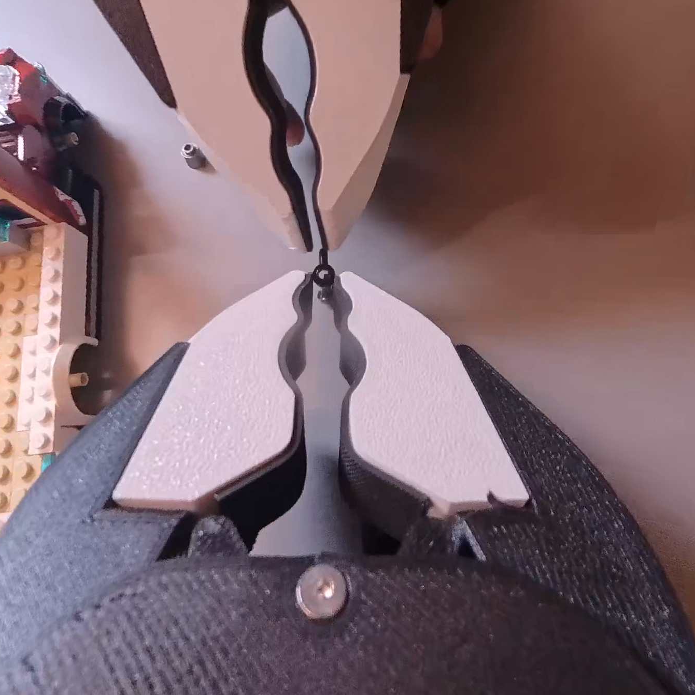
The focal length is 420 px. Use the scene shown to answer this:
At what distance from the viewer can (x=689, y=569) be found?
0.452ft

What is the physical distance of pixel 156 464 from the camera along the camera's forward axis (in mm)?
69

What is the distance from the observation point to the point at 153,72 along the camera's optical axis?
0.318 feet

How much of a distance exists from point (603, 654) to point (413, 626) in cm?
2.0

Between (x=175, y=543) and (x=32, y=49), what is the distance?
0.828ft

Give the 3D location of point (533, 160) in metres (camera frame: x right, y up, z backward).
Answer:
(0.072, 0.074, -0.161)

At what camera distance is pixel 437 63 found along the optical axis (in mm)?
170

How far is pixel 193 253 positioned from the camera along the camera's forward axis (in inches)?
6.40

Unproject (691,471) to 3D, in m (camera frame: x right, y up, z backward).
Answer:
(0.106, -0.037, -0.142)

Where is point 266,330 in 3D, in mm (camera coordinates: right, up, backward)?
(-20, 5, -98)

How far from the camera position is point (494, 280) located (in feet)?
0.507

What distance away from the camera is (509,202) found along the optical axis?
0.159 meters

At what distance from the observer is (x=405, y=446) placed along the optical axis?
75mm

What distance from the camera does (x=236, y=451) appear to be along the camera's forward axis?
72 millimetres

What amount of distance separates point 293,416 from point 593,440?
11.2cm
